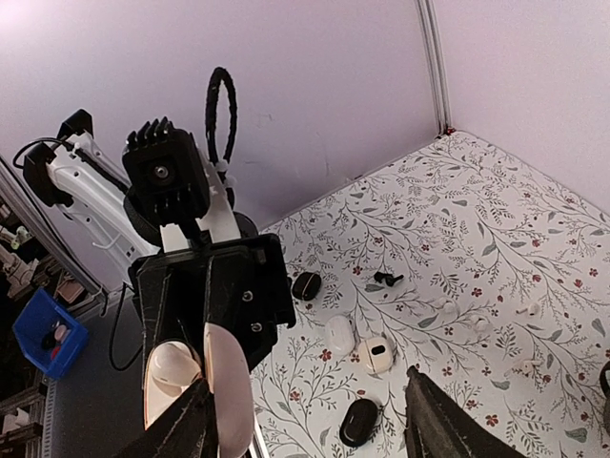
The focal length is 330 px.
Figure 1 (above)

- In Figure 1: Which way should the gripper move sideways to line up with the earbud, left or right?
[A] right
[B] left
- B
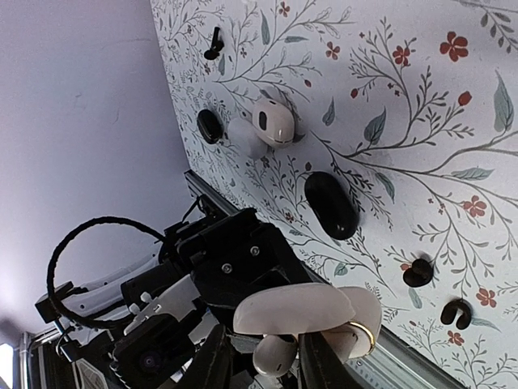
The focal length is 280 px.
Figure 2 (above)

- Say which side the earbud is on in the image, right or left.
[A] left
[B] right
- B
